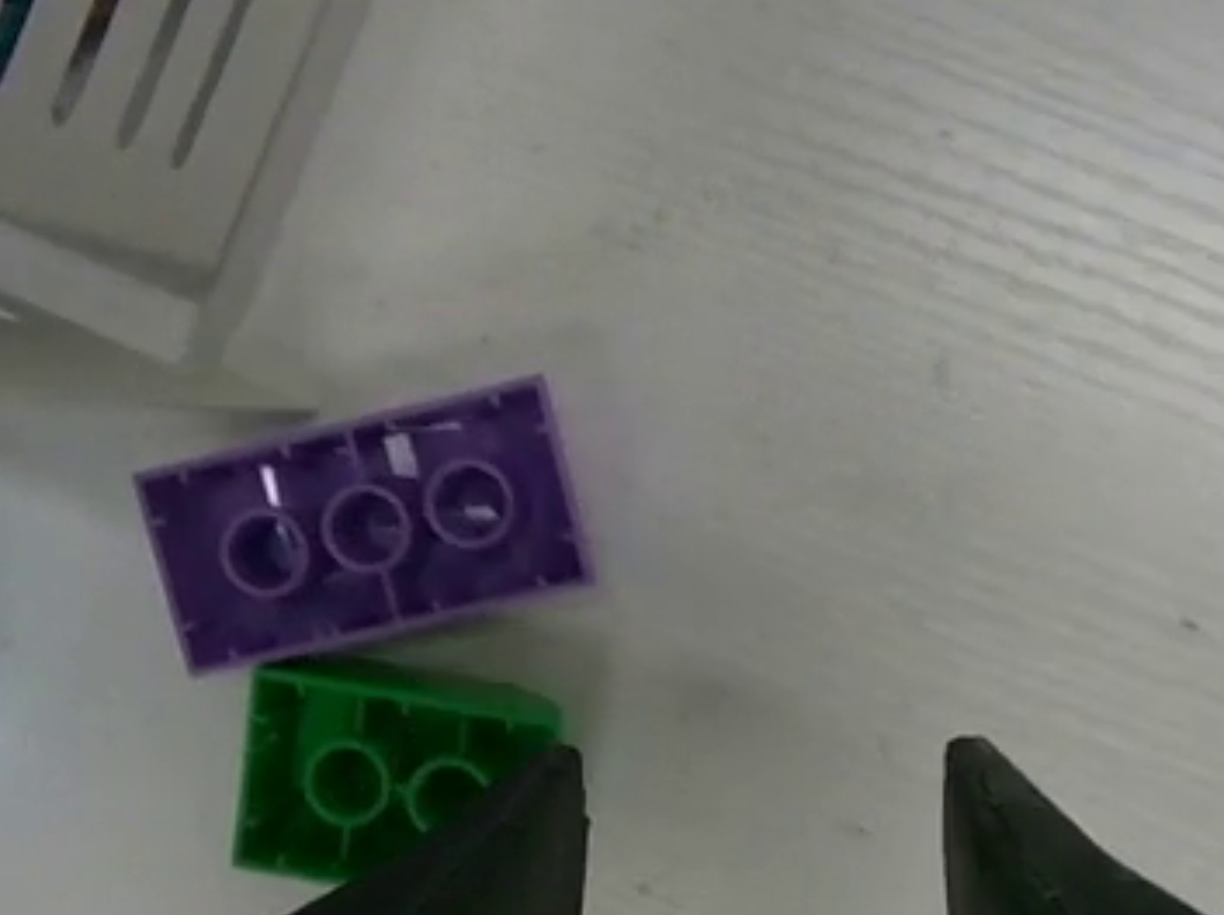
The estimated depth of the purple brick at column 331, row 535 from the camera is 20 centimeters.
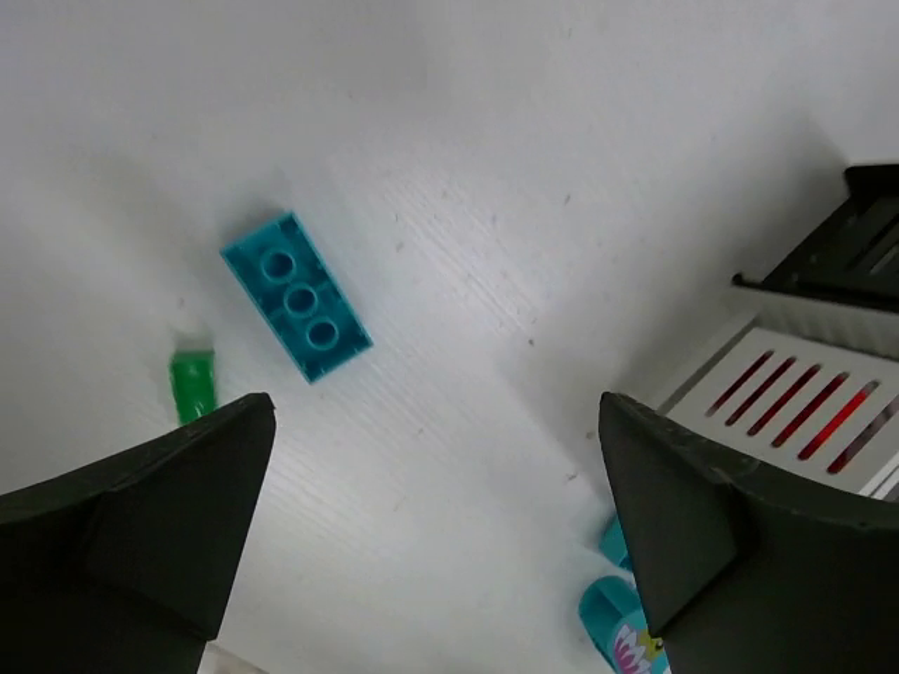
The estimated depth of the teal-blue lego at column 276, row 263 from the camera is 21 centimeters.
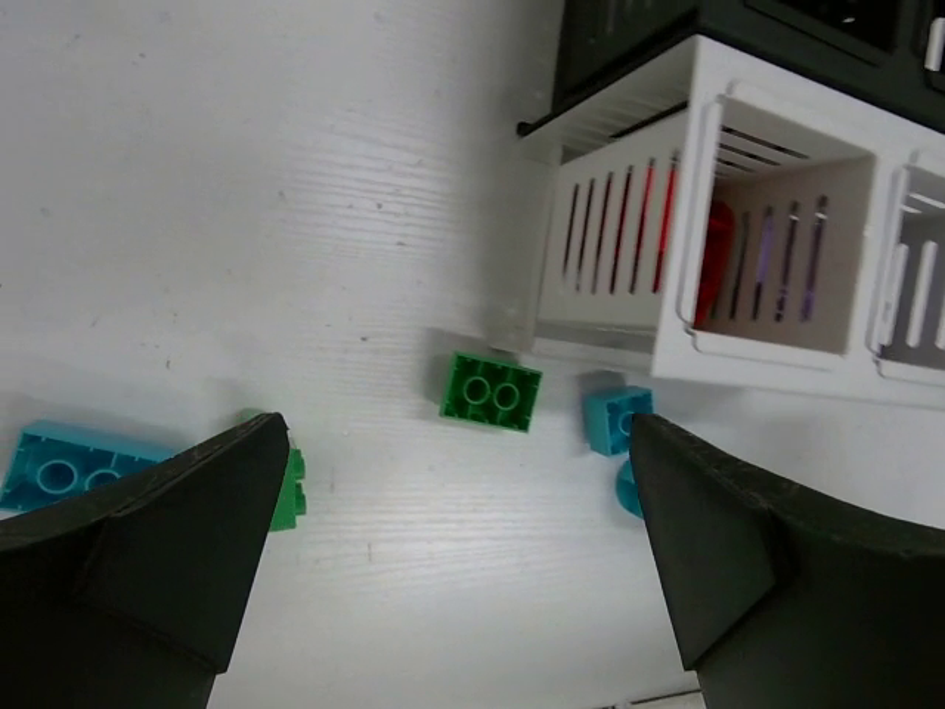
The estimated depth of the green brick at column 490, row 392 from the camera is 28 centimeters.
